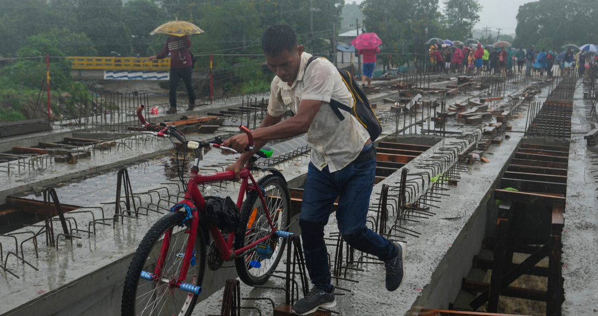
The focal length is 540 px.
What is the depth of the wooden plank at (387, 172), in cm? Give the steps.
Endpoints: (375, 167), (397, 169)
Physical size ≈ 34.1 cm
Size in pixels = sqrt((397 - 375)^2 + (169 - 167)^2) = 22 px
Depth = focal length * physical size / size in pixels = 540 * 34.1 / 22 = 837.0 cm
